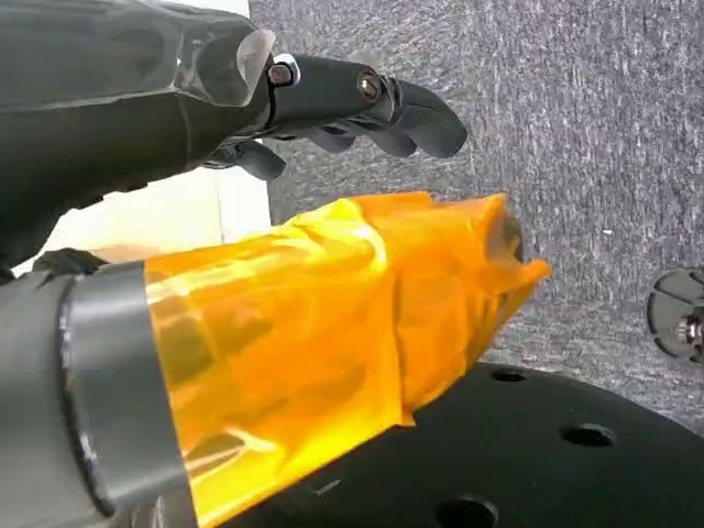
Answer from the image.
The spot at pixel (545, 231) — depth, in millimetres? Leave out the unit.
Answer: 562
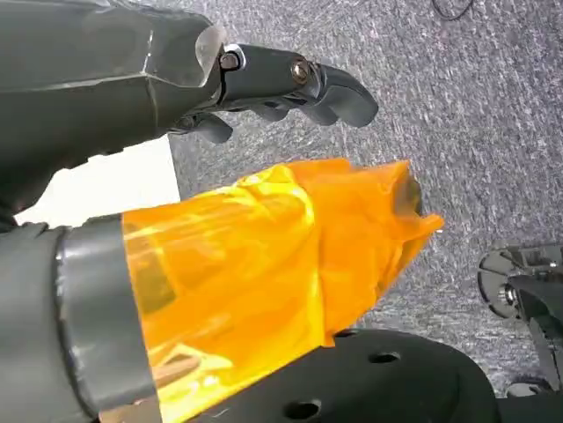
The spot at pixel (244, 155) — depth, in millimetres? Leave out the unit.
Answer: 846
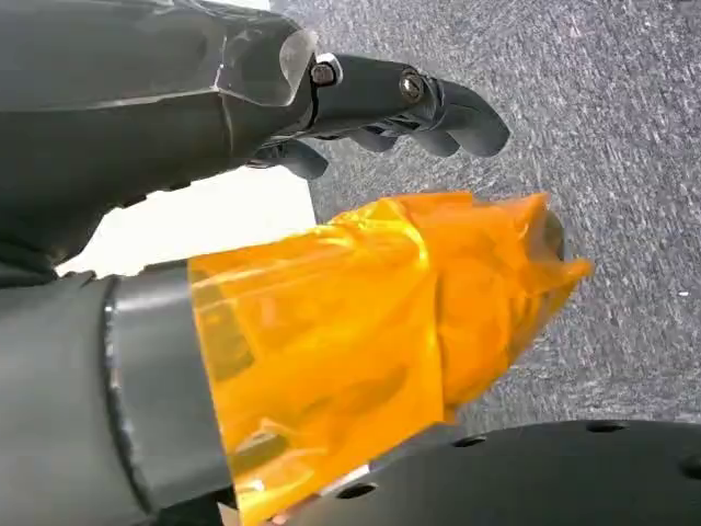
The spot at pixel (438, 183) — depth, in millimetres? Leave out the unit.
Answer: 745
